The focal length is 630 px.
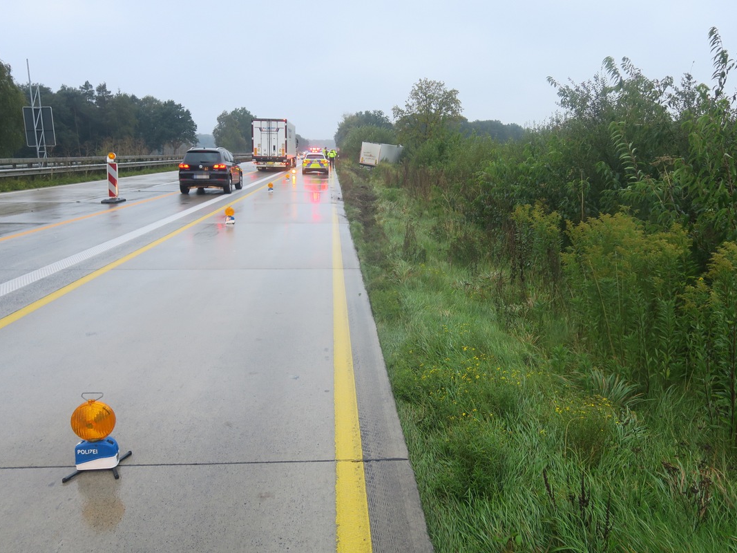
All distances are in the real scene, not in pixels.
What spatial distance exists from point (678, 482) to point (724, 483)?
0.30 metres

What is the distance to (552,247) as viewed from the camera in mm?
7495

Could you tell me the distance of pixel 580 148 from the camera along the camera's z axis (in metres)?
9.19

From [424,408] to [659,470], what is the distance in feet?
5.38

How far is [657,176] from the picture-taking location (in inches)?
306

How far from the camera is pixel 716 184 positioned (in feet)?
19.7

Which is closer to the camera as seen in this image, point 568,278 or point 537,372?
point 537,372

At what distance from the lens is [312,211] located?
19.4m

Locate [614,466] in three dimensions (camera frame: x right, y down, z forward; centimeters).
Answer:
(136, 105, 347)

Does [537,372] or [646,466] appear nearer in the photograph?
[646,466]

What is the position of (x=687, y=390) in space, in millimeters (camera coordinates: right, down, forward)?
(2285, 813, 4482)

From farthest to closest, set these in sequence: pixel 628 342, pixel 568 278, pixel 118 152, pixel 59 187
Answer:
pixel 118 152
pixel 59 187
pixel 568 278
pixel 628 342

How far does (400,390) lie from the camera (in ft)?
16.1

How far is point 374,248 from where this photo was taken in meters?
11.9

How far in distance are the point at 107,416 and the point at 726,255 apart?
406 cm

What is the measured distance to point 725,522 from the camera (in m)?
2.75

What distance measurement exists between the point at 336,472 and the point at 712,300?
2.57m

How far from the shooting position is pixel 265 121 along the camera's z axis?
153ft

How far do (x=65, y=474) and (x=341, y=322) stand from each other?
3.70 metres

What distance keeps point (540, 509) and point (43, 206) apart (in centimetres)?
1983

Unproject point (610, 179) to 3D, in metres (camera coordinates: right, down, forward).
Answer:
(3.20, -1.28, 8.29)

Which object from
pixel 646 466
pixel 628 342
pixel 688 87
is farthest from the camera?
pixel 688 87

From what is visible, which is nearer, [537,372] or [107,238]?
[537,372]
